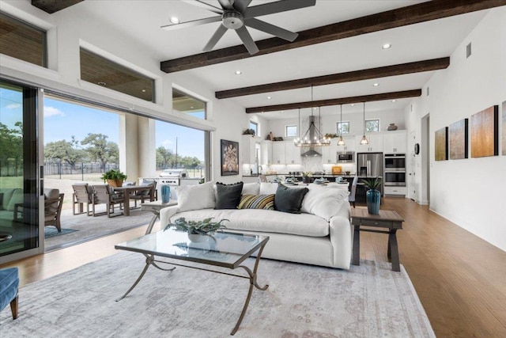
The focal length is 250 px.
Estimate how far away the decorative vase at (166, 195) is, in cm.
407.0
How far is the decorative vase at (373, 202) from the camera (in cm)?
293.8
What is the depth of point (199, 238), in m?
2.363
